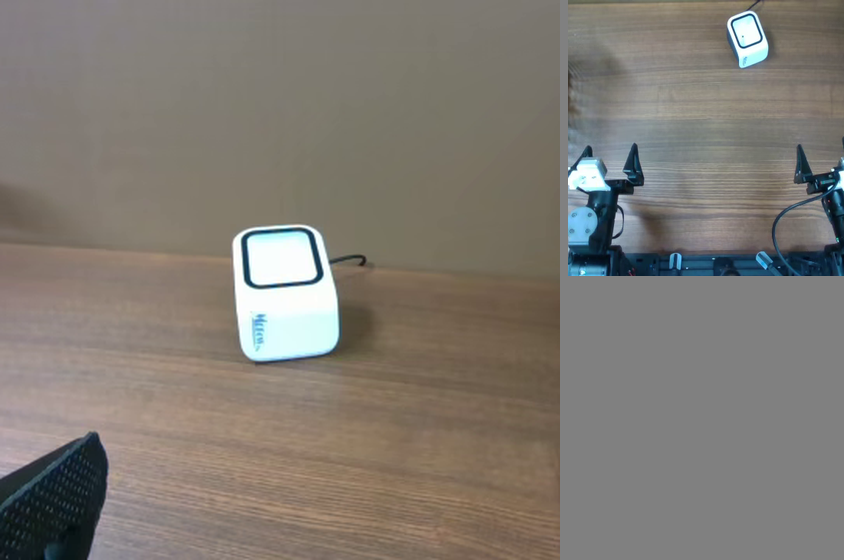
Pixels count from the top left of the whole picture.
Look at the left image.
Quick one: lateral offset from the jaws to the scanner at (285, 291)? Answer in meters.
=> 0.059 m left, approximately.
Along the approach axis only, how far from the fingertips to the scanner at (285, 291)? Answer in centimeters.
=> Roughly 32.8 cm.
